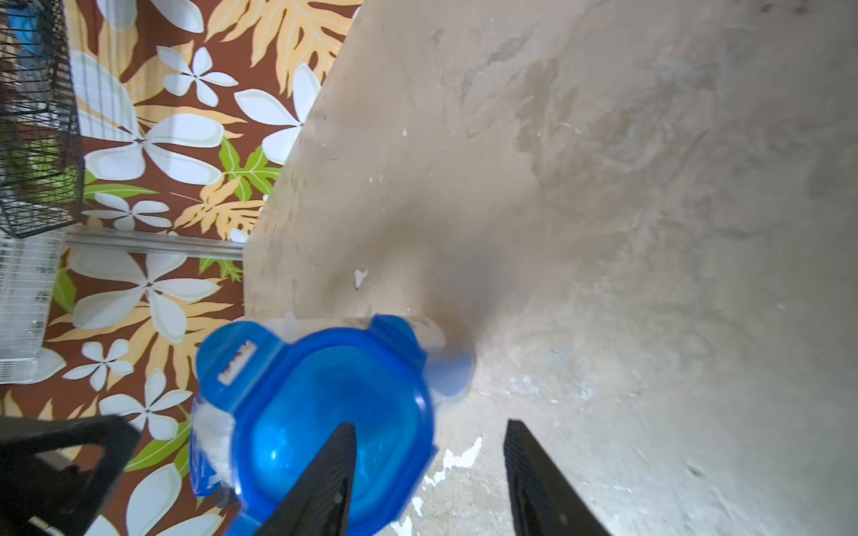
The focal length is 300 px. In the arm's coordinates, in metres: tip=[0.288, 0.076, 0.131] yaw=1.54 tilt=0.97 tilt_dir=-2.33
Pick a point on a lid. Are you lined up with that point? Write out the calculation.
Lid: at (325, 408)
Going straight down, the gripper lands at: (582, 378)
Error right in the picture ≈ -0.060 m
Error up in the picture ≈ -0.004 m
Picture right, in the arm's axes = (cos(yaw), sin(yaw)) = (cos(1.54), sin(1.54)) = (0.031, 1.000)
Picture up, in the arm's axes = (-sin(yaw), cos(yaw)) = (-1.000, 0.031)
Move = error right × picture right + error up × picture up = -0.060 × (0.031, 1.000) + (-0.004) × (-1.000, 0.031) = (0.002, -0.060) m
New position = tip + move = (0.288, 0.076) + (0.002, -0.060) = (0.290, 0.016) m
Length of the move = √(0.002² + (-0.060)²) = 0.060 m
Lined up (within 0.02 m)? 0.060 ≥ 0.02, so no
